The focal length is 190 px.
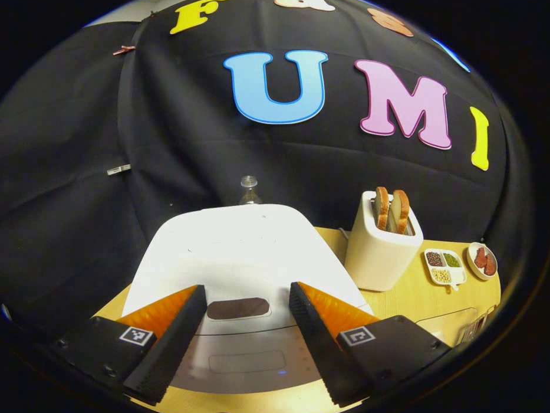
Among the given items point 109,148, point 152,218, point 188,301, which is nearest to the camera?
point 188,301

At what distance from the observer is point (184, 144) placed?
58.7cm

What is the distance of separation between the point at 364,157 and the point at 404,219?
0.971ft

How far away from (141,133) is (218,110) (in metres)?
0.359

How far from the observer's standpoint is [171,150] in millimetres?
609

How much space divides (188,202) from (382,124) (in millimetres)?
782

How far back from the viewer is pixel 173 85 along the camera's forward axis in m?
0.472

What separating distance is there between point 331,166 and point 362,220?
10.17 inches

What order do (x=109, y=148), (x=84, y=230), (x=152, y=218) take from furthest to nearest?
(x=152, y=218), (x=109, y=148), (x=84, y=230)

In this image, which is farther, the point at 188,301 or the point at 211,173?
the point at 211,173

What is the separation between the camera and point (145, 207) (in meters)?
0.704

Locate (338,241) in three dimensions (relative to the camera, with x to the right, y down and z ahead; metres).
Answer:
(0.185, 0.113, 0.518)

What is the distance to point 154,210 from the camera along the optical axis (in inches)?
28.56

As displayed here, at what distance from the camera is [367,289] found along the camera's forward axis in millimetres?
331

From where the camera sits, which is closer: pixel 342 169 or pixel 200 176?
pixel 342 169

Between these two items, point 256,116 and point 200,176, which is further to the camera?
point 200,176

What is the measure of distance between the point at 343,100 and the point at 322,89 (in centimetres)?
6.8

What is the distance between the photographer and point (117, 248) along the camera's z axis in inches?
23.49

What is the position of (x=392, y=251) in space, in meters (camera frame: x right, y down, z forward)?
(0.209, 0.086, 0.275)

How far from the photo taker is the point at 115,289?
570 millimetres

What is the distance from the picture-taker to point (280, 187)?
618mm

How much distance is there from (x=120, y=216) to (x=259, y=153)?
657mm

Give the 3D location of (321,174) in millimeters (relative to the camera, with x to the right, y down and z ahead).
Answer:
(147, -110, 570)
